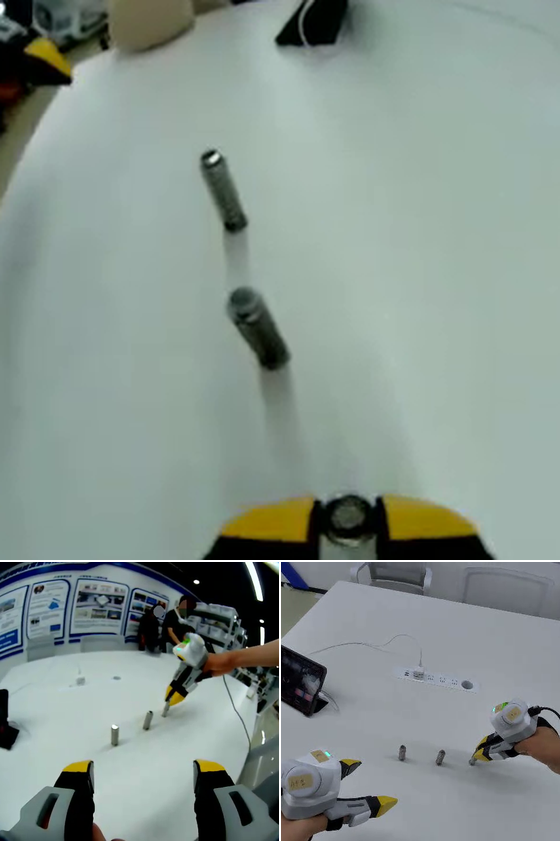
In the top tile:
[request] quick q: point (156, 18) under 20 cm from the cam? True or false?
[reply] false
